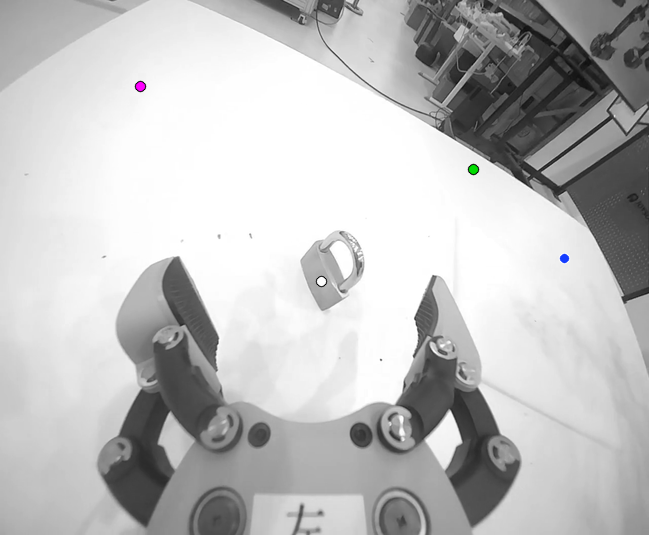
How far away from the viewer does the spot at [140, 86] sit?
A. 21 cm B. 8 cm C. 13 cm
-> A.
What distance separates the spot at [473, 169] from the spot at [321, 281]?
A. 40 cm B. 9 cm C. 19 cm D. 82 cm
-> A.
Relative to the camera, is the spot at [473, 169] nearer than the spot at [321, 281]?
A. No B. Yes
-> A.
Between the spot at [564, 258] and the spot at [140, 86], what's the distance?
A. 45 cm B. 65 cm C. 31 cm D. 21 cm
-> B.
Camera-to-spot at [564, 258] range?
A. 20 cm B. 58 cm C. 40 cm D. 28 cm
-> C.
